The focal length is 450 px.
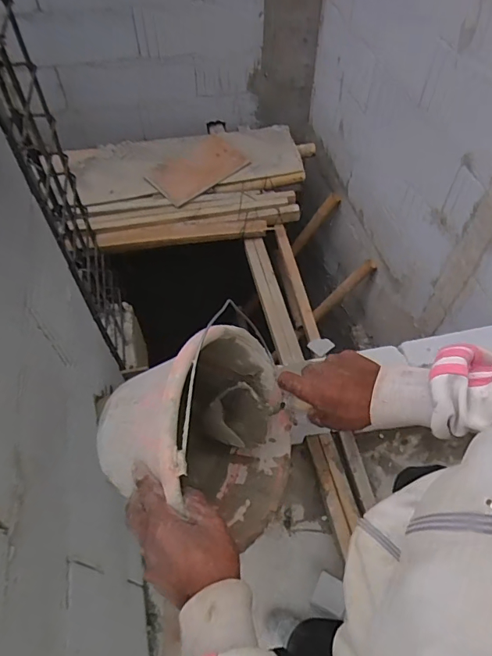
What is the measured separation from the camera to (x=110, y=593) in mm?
866

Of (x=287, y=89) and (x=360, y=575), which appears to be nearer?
(x=360, y=575)

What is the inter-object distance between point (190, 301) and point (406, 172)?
962mm

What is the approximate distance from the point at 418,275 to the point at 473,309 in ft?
0.88

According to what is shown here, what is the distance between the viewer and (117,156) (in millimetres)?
1832

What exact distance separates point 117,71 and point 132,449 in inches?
68.38

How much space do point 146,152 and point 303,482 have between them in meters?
1.42

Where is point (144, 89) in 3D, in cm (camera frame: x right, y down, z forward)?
(-42.0, -98.4, 185.1)

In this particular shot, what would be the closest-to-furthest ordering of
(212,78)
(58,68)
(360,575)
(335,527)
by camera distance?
(360,575) → (335,527) → (58,68) → (212,78)

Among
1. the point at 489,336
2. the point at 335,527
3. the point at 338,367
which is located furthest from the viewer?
the point at 335,527

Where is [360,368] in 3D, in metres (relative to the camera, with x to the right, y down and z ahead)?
(0.123, 0.043, 0.483)

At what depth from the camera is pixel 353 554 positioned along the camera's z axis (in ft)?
1.34

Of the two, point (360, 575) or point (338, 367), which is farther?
point (338, 367)

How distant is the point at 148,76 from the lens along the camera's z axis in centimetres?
180.8

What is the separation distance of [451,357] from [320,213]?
5.920ft

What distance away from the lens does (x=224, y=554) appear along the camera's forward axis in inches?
14.95

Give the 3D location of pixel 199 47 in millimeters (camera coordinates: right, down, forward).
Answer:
(-180, -1087, 1738)

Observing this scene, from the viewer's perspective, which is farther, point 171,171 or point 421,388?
point 171,171

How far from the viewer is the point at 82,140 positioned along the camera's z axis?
2.01 m

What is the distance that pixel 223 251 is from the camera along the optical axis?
177.8cm

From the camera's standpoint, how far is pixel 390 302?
5.872ft

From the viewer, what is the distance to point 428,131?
1.42 m

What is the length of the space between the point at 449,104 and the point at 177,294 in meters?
1.15
